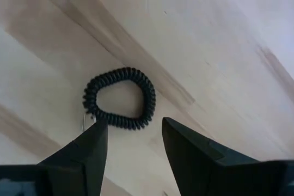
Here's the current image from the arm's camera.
The left-right offset of the black spring keychain at (120, 103) with respect to the end effector is 12mm left.
The forward offset of the black spring keychain at (120, 103) from the gripper's fingertips along the gripper's axis is 43mm.
